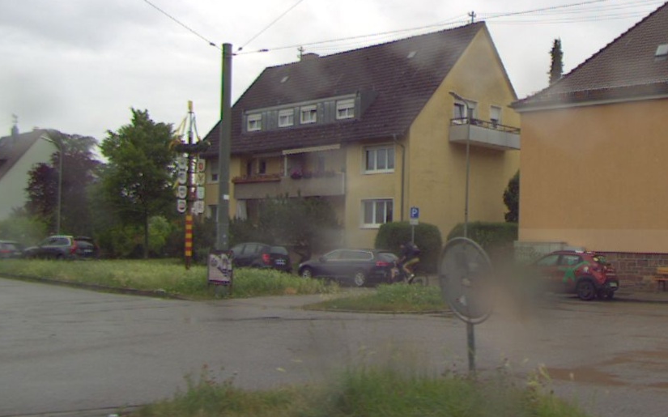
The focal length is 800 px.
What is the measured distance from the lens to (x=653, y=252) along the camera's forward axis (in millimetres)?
27400

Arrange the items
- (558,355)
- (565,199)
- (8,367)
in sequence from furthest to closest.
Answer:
(565,199), (558,355), (8,367)

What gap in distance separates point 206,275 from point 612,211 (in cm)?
1520

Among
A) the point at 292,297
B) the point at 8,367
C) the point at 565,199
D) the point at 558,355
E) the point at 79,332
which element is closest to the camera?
the point at 8,367

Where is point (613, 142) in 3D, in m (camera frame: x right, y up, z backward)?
(10.18, 2.30, -28.46)

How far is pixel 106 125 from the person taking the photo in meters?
50.7

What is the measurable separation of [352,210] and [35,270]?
18454mm

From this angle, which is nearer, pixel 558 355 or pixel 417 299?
pixel 558 355

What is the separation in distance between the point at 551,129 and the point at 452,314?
992 inches

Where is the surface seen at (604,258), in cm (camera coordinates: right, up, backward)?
(984, -174, -2833)

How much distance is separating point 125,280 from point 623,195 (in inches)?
679

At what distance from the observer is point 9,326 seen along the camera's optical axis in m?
13.6

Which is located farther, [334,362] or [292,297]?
[292,297]

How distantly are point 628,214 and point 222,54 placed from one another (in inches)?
607

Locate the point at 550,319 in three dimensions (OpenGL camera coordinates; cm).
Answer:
(399, -196, -1438)

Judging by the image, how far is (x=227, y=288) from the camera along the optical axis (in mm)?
21500

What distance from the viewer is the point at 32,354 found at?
1002 cm

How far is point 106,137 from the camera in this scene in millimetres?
49654

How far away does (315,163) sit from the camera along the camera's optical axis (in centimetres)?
4475

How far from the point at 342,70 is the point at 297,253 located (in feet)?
45.1

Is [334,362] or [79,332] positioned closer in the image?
[334,362]

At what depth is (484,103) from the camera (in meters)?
45.2

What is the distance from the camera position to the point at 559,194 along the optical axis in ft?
97.9
